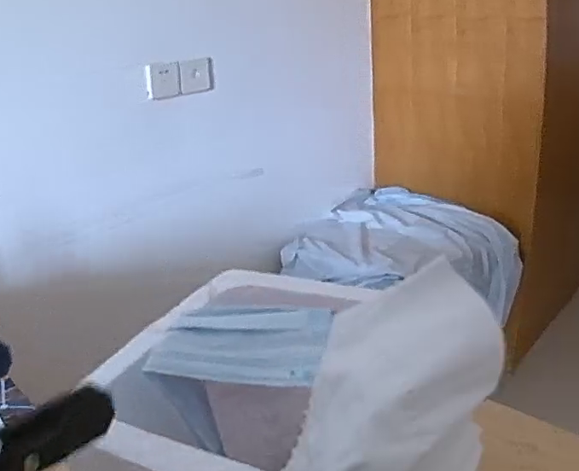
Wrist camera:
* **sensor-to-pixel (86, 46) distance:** 98.9 cm
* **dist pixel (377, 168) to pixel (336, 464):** 172.3 cm
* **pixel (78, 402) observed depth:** 14.3 cm
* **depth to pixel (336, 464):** 9.8 cm
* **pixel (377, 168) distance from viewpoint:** 177.4 cm
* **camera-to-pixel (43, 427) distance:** 13.0 cm
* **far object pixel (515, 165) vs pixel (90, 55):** pixel (515, 165)
